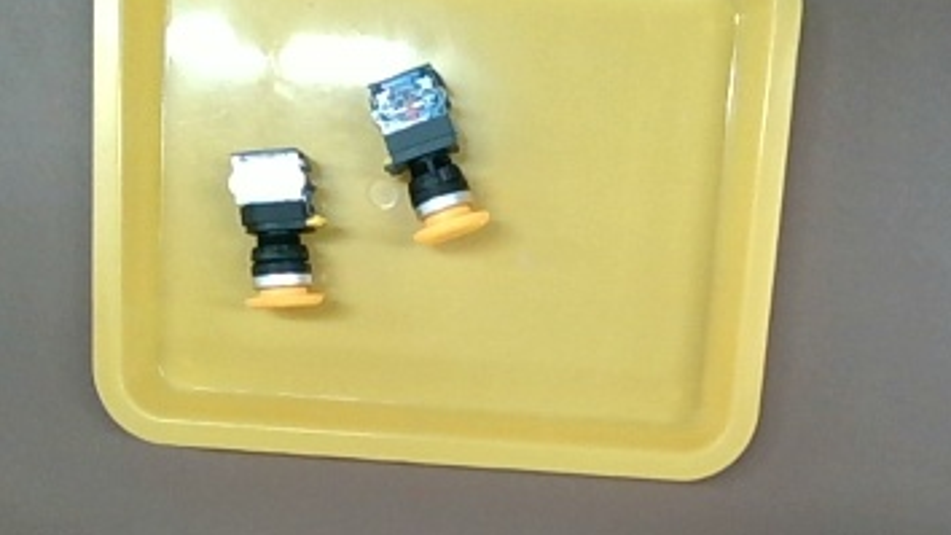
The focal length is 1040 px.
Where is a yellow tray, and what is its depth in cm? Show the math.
Position in the image: (613, 52)
Edges: (95, 160), (781, 207)
Span in the image = sqrt((781 - 95)^2 + (207 - 160)^2) = 688 px
Real span ≈ 33.5 cm
Depth = focal length * real span / span in the image = 1040 * 33.5 / 688 = 50.6 cm
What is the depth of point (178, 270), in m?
0.537
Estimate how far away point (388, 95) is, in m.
0.495
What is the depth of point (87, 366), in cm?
54.5
